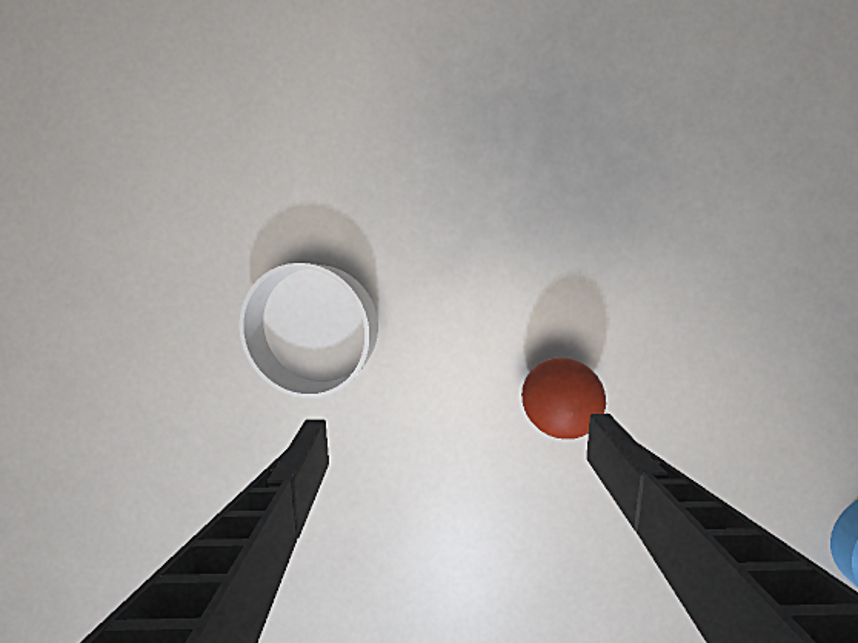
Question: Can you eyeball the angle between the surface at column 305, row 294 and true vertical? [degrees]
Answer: 90

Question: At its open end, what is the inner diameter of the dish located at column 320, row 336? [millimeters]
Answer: 98

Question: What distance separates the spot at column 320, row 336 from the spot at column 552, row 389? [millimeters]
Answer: 185

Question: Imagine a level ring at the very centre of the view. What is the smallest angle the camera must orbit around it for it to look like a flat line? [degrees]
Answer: 77

